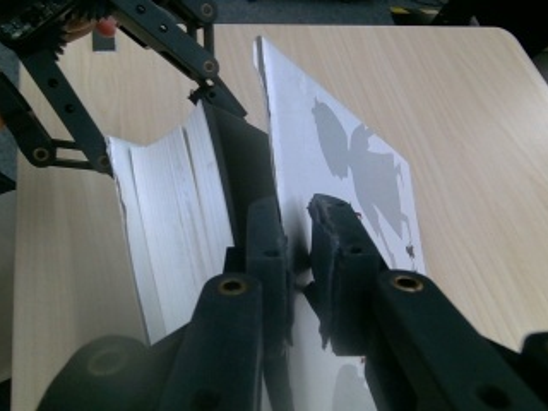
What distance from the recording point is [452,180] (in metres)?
0.375

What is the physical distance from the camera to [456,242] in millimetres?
344

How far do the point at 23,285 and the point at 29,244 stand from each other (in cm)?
3.0

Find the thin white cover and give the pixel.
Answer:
(346, 172)

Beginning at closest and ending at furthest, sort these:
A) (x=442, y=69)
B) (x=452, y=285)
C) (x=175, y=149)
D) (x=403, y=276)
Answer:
(x=403, y=276)
(x=175, y=149)
(x=452, y=285)
(x=442, y=69)

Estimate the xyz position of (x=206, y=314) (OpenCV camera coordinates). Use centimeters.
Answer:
(-1.1, 1.8, 6.2)

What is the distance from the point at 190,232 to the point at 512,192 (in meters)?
0.374

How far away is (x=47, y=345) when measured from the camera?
0.781 feet

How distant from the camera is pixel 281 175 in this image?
0.105 meters

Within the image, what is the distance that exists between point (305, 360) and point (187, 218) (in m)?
0.064

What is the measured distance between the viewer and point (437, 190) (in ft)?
1.197

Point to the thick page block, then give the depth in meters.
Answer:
(177, 225), 0.134 meters

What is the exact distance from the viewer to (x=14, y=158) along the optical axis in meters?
0.969

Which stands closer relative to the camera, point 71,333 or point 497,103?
point 71,333

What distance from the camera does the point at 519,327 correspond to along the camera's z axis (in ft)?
1.050

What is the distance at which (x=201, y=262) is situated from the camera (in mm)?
131

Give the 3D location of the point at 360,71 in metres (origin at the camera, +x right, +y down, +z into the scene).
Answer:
(0.095, -0.149, 0.414)

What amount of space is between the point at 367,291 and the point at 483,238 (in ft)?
1.069

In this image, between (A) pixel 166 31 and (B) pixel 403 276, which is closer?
(B) pixel 403 276
